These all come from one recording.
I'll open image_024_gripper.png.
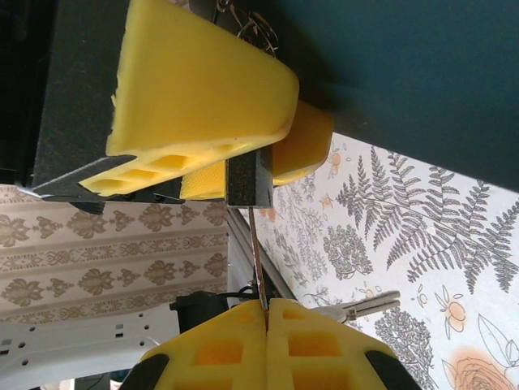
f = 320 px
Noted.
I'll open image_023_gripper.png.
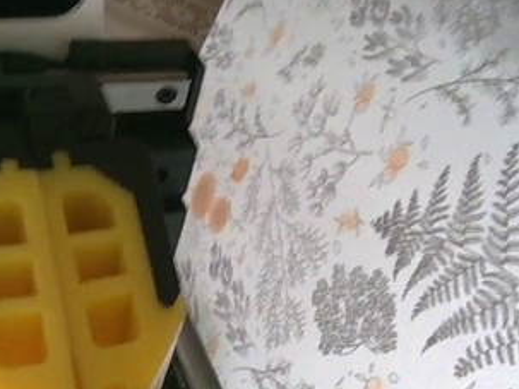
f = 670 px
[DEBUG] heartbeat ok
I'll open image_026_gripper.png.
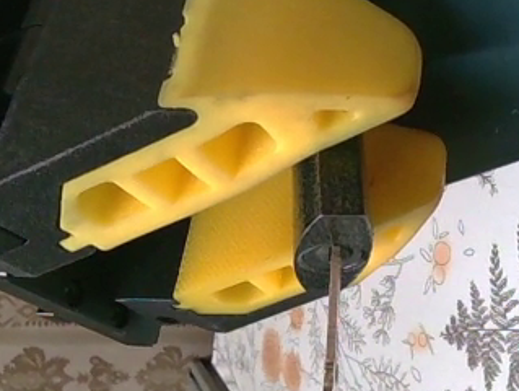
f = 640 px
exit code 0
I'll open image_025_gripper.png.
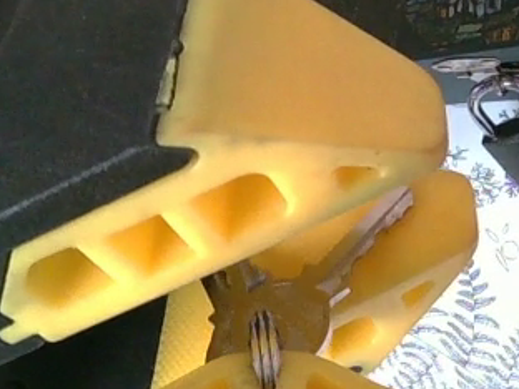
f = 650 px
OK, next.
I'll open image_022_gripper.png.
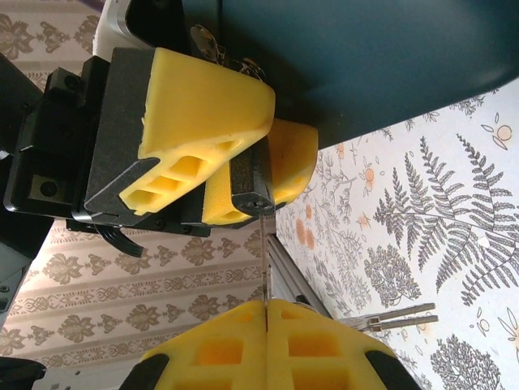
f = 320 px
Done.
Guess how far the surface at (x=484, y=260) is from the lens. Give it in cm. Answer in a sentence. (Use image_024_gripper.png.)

The surface at (x=484, y=260) sits 16.7 centimeters from the camera.

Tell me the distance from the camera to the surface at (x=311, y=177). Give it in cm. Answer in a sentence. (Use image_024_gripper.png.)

The camera sees the surface at (x=311, y=177) at a depth of 34.1 centimeters.

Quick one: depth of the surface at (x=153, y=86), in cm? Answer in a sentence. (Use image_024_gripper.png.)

The estimated depth of the surface at (x=153, y=86) from the camera is 6.2 centimeters.

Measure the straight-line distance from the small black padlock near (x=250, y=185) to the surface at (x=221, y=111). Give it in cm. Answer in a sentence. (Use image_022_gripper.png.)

Taking depth into account, the small black padlock near (x=250, y=185) and the surface at (x=221, y=111) are 2.3 centimeters apart.

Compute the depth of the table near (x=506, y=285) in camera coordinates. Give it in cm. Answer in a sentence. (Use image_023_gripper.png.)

The camera depth at the table near (x=506, y=285) is 29.6 centimeters.

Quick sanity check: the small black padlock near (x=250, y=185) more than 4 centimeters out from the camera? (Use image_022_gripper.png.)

Yes

